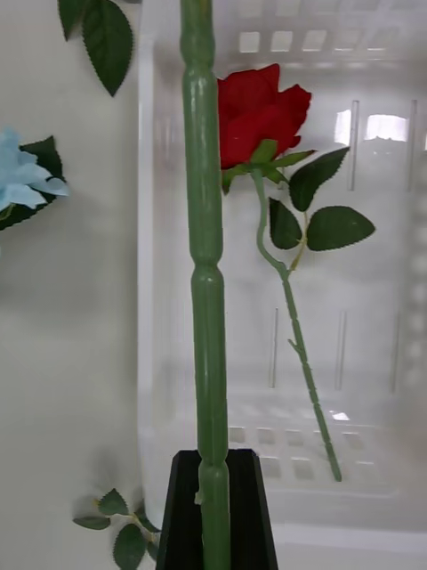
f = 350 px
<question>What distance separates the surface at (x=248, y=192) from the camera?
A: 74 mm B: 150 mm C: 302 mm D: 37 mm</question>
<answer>C</answer>
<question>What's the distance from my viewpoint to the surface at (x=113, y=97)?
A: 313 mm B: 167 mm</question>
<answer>A</answer>
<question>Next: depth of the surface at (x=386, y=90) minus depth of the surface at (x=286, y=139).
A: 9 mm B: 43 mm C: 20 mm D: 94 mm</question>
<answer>B</answer>
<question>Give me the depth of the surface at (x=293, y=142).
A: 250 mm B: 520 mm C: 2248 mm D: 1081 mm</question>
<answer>A</answer>
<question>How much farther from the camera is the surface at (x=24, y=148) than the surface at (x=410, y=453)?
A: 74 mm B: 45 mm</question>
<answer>B</answer>
